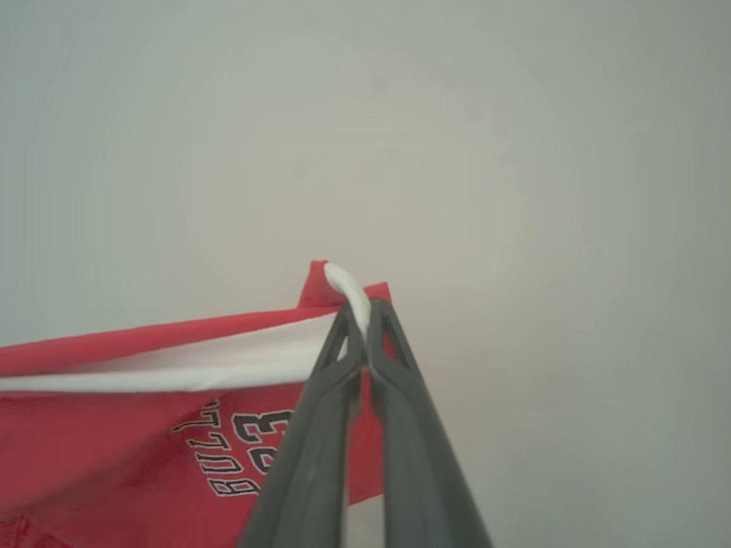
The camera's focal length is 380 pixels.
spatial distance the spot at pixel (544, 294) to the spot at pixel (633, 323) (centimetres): 6.8
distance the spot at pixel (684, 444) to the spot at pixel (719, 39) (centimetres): 32.1
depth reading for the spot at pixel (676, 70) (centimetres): 28.4
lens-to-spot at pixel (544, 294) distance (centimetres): 29.7
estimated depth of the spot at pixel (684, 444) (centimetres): 28.0
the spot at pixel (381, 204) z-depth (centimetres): 37.0
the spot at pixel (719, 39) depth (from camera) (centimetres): 27.9
